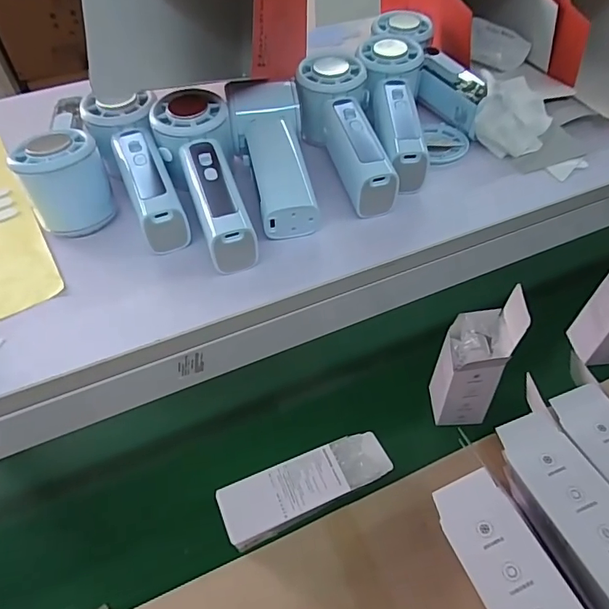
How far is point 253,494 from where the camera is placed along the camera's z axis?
24.58 inches

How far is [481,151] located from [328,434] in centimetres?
63.2

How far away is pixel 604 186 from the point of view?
0.374 m

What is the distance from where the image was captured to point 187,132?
1.146 ft

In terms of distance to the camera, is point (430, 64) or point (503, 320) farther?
point (503, 320)

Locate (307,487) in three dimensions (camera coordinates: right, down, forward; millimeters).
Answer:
(4, 241, 630)

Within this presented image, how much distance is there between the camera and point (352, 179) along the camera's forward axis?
1.143ft

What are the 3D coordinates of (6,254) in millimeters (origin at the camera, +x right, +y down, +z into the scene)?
(-219, -37, 350)

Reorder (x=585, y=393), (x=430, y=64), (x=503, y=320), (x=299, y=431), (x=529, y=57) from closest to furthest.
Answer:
(x=430, y=64) → (x=529, y=57) → (x=585, y=393) → (x=503, y=320) → (x=299, y=431)

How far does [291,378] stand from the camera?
3.022 feet

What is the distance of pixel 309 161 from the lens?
407 mm

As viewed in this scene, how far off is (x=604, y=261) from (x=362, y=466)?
466 mm

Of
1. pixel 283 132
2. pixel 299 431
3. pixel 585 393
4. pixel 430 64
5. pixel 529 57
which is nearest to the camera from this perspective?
pixel 283 132

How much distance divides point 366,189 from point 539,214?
0.142 metres

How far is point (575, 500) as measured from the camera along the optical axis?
0.462 meters

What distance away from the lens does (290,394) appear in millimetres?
925

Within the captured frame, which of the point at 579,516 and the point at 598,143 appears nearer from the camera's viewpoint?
the point at 598,143

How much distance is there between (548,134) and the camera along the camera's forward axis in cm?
40.9

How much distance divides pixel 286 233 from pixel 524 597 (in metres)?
0.370

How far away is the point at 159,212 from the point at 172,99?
104mm

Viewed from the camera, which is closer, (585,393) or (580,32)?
(580,32)

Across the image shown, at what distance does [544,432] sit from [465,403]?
0.171 metres

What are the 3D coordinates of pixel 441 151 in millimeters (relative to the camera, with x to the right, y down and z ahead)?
(116, -130, 406)
